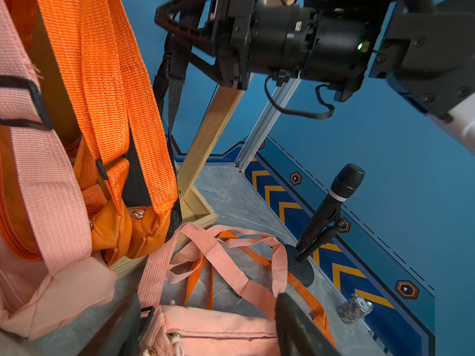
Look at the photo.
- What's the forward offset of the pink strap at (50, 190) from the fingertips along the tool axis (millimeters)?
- 75 millimeters.
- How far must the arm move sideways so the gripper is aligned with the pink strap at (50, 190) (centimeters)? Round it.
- Left by 12 centimeters.
